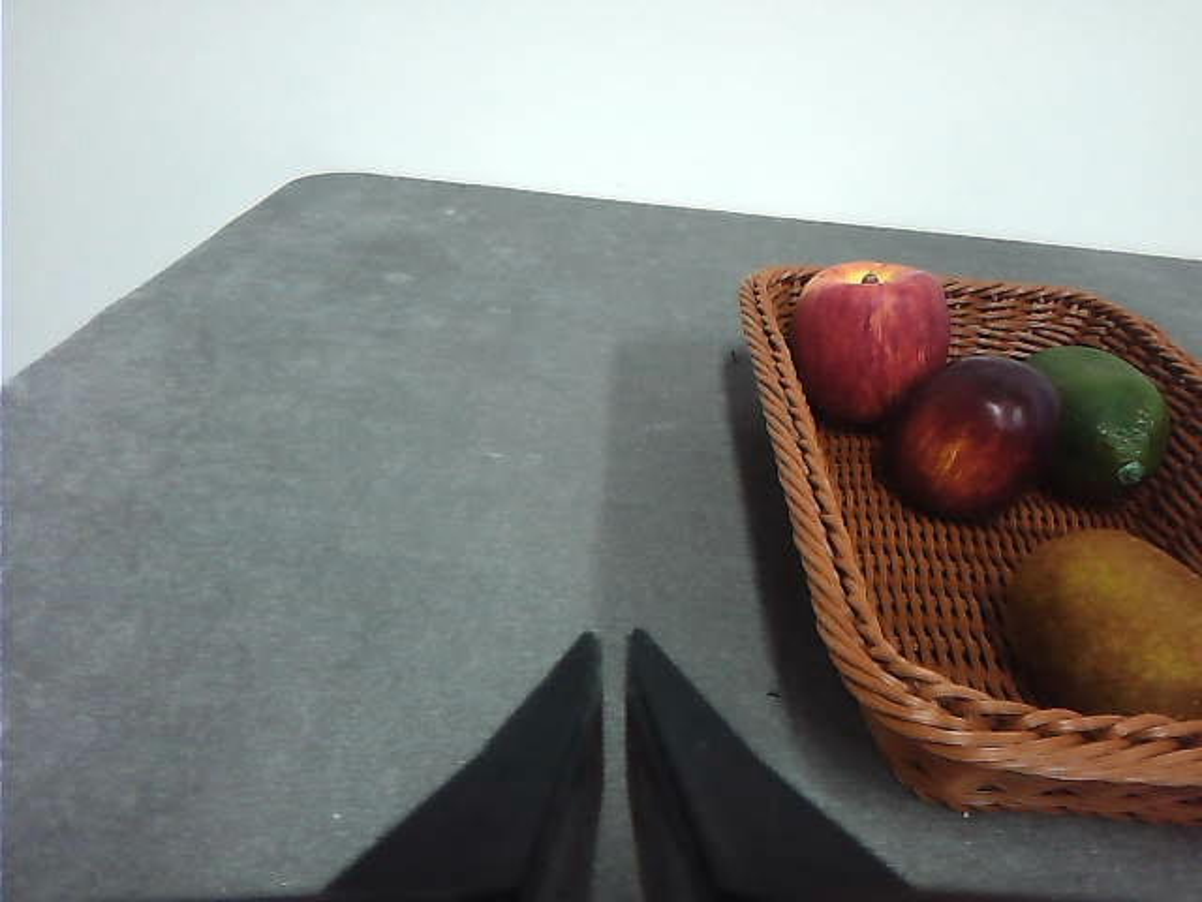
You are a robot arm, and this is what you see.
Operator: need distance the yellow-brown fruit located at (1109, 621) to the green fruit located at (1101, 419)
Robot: approximately 12 centimetres
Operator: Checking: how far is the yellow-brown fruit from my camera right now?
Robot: approximately 24 centimetres
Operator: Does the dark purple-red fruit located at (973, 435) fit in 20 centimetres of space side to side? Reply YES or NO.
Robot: YES
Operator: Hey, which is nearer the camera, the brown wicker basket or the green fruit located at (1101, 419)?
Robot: the brown wicker basket
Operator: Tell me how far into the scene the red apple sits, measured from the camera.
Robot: approximately 36 centimetres
